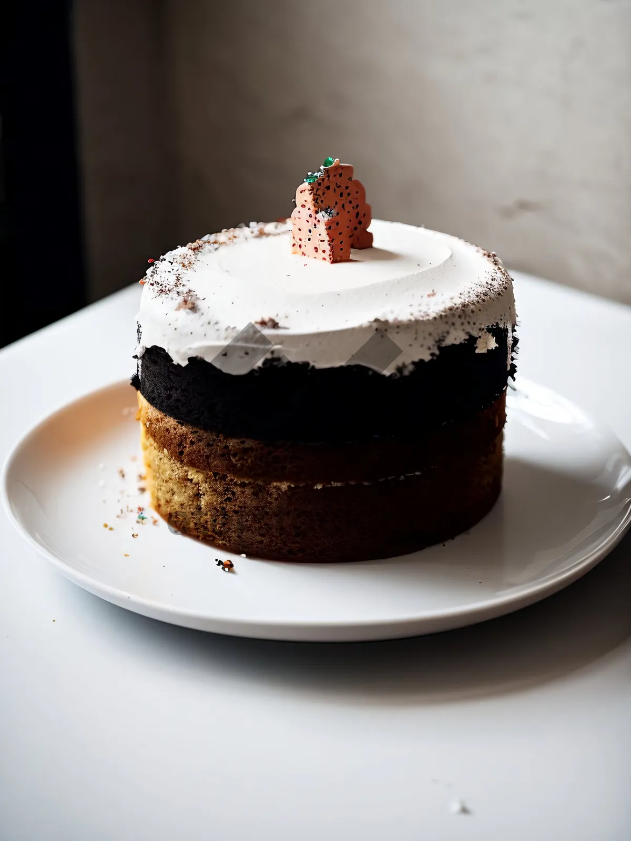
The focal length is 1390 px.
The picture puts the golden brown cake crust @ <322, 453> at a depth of 54.1 cm.
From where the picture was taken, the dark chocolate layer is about 53.1 cm away.
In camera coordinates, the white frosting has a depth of 55.2 cm.
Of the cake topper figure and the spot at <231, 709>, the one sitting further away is the cake topper figure.
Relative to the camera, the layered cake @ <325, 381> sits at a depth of 52.9 cm.
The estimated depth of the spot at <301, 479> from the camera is 54.7 cm.
